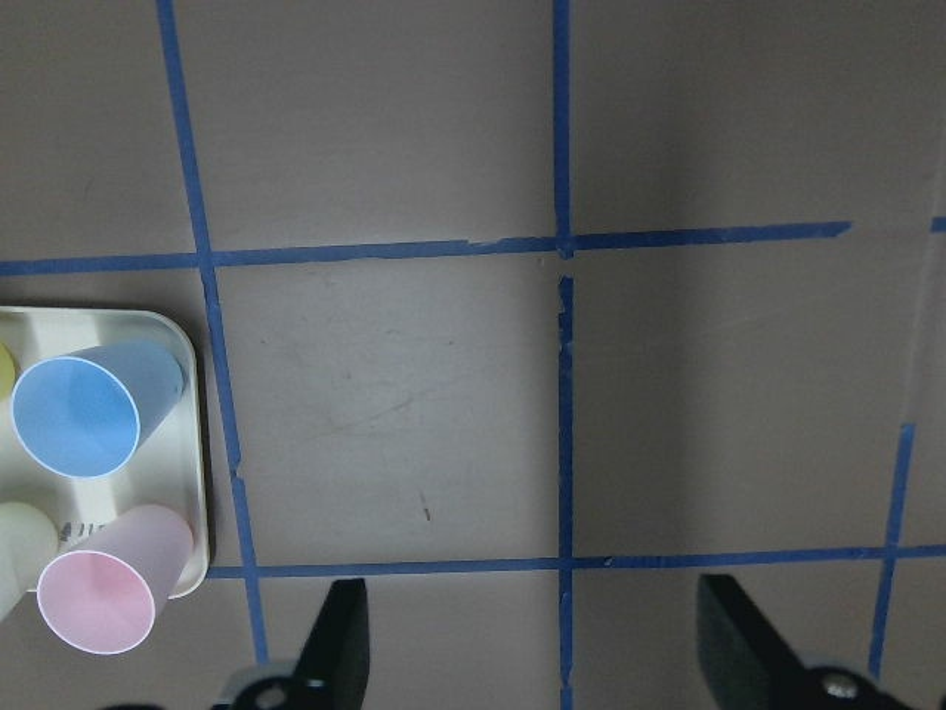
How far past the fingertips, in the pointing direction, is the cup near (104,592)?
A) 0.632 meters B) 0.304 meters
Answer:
B
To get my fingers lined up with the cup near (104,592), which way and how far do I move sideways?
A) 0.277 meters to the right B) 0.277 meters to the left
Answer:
B
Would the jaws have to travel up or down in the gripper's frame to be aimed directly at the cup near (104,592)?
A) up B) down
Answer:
B
